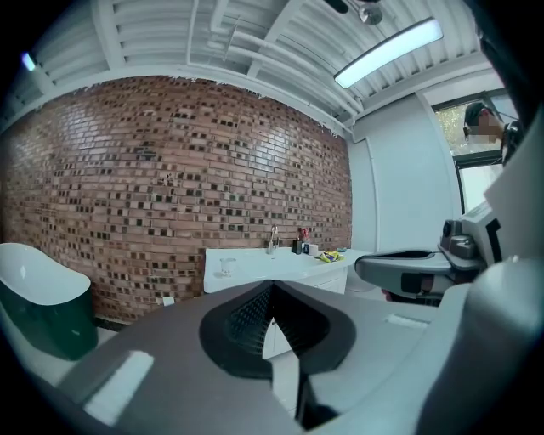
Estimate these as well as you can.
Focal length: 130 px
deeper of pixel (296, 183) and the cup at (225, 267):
Pixel (296, 183)
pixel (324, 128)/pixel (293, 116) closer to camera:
Pixel (293, 116)
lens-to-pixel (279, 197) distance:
119.0 cm
